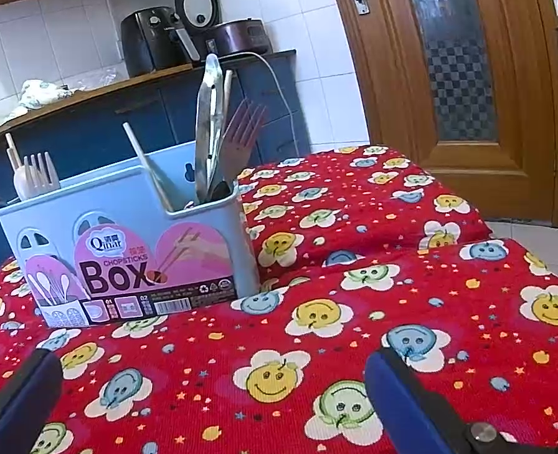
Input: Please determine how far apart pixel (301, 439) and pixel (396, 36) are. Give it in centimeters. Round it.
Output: 149 cm
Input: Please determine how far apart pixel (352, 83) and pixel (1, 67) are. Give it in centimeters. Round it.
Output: 137 cm
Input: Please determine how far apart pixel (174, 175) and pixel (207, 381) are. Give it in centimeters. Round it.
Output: 17 cm
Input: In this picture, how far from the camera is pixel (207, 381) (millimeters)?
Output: 187 mm
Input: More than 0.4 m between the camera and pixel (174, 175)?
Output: No
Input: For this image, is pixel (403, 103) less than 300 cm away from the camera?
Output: Yes
